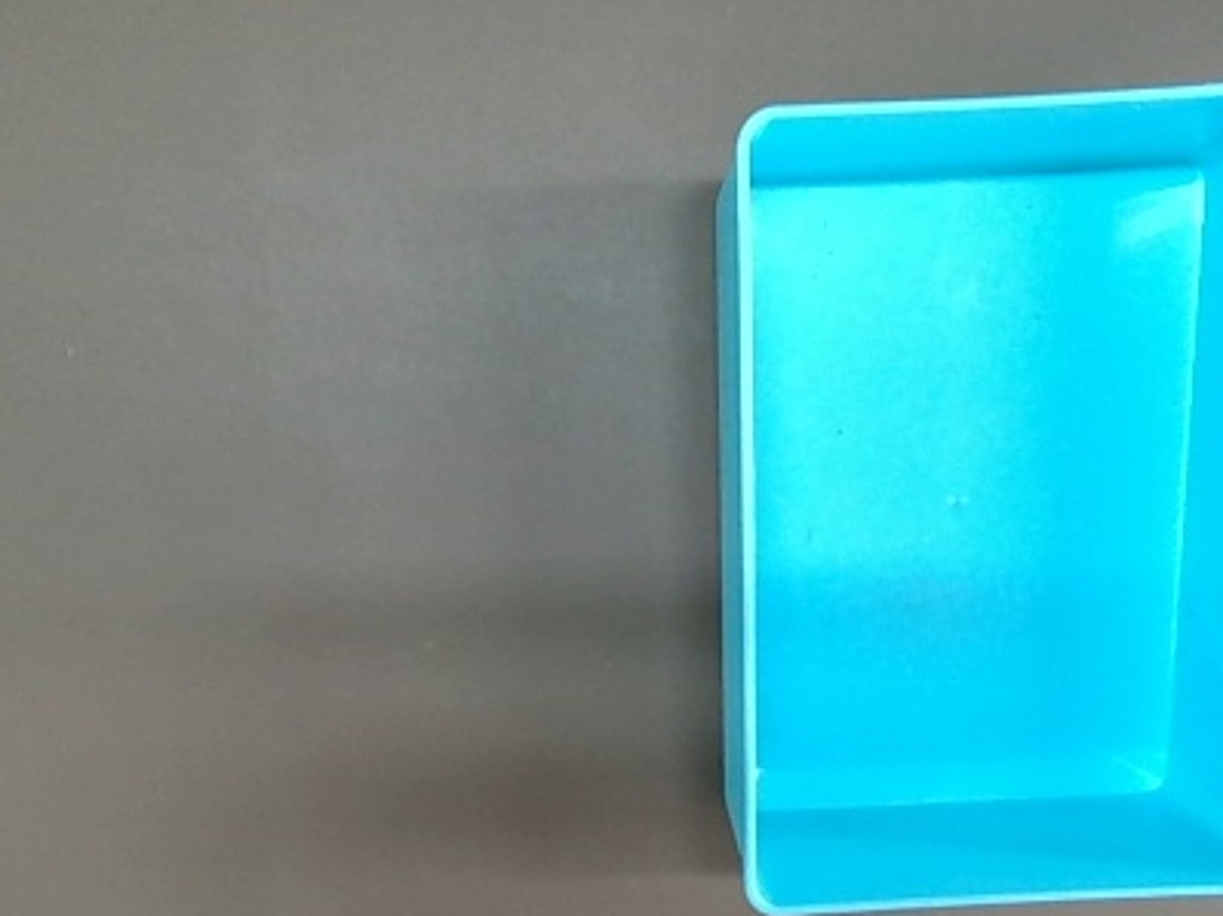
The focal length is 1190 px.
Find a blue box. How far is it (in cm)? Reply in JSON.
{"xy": [1046, 339], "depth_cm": 55.0}
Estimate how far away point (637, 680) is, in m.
0.583
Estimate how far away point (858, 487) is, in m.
0.564
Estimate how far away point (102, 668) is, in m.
0.584
